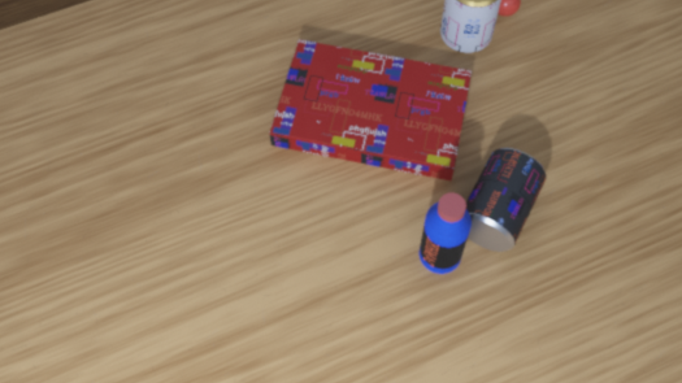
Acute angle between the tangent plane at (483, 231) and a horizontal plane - 90 degrees
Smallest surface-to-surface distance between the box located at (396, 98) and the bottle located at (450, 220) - 3 in
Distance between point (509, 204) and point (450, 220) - 4 in
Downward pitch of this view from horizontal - 63 degrees
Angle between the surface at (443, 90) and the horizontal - 0 degrees
